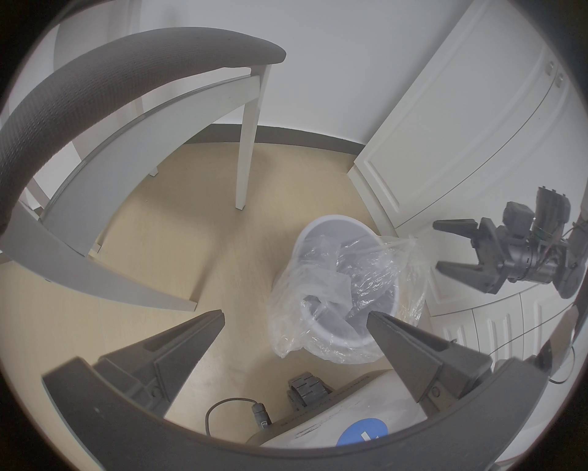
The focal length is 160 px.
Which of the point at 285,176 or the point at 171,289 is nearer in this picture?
the point at 171,289

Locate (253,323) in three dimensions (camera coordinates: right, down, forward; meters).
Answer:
(-0.104, 0.227, 0.370)

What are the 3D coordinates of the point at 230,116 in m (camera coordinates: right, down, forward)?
(-0.263, -0.500, 0.536)

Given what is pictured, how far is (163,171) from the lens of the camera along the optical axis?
466mm

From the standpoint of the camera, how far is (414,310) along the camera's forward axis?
23.0 cm

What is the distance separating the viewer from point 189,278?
36.4 centimetres

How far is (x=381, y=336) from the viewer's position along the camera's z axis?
0.073 m

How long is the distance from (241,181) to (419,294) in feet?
1.588

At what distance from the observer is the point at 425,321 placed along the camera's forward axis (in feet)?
1.625

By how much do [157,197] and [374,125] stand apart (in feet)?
3.732

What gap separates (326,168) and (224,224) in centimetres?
58.7

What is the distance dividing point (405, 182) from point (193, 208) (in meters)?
0.769

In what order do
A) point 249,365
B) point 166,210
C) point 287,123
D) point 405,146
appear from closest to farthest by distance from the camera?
point 249,365, point 166,210, point 405,146, point 287,123

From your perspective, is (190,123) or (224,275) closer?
(190,123)

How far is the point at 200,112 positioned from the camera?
0.378ft

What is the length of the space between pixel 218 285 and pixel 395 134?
825 mm

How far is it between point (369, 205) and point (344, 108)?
0.511 m

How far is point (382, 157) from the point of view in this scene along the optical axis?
0.587 meters

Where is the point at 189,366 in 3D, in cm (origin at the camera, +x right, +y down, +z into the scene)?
(-5.0, 6.3, 5.4)

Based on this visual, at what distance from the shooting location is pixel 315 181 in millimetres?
699

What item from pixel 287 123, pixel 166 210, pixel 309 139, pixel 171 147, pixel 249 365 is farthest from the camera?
pixel 309 139

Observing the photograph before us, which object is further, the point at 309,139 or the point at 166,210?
the point at 309,139

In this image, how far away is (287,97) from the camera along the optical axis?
1.753 feet
